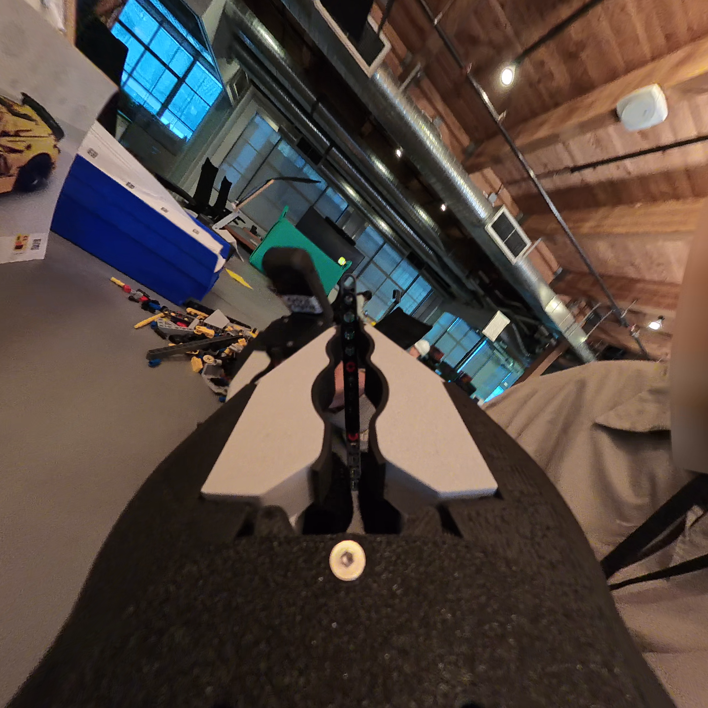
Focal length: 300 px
the point at [189, 444] range from camera (cm): 7
viewer distance to the point at [382, 477] (cm): 7
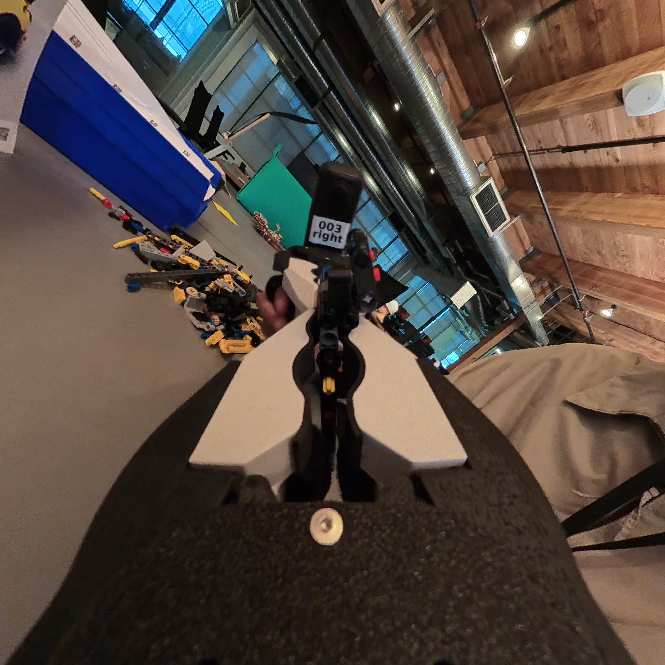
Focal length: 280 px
the point at [576, 76] range from camera (cm): 245
viewer distance to the point at [86, 482] (cm): 14
